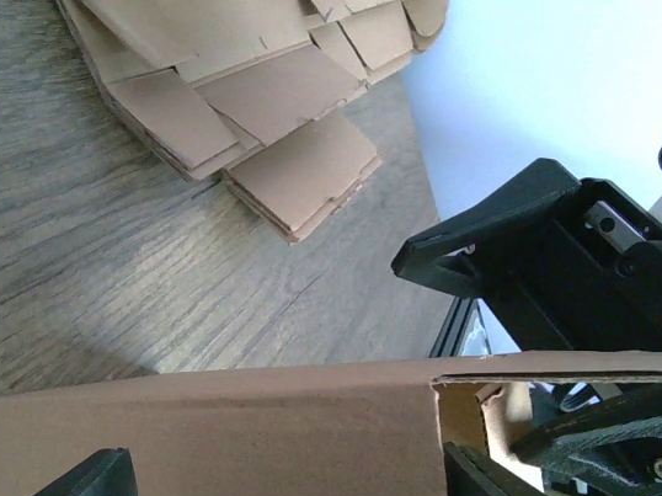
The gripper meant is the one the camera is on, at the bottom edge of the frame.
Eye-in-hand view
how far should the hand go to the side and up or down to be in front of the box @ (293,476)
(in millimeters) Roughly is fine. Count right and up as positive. +2, -2
